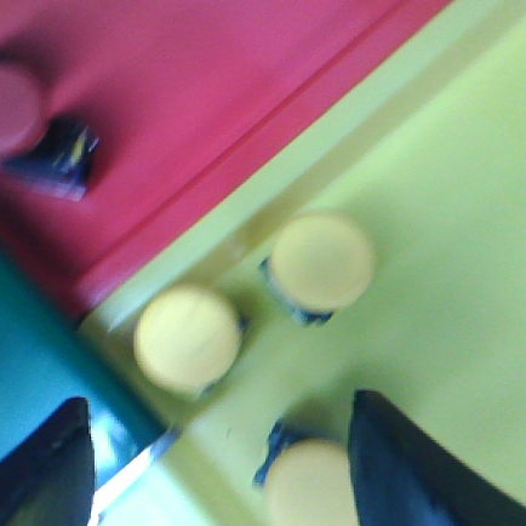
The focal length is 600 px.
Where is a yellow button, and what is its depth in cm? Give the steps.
Position in the image: (187, 333)
Opposite edges: (162, 387), (211, 291)
Size in the image = √((211 - 162)² + (387 - 291)²) = 108 px
Actual size ≈ 3.9 cm
Distance = focal length × actual size / size in the image = 600 × 3.9 / 108 = 21.7 cm
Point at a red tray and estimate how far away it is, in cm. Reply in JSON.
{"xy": [194, 90], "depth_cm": 30.4}
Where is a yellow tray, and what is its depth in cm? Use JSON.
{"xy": [467, 154], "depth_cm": 29.4}
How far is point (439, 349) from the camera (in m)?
0.28
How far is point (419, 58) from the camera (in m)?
0.28
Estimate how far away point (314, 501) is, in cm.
20.9
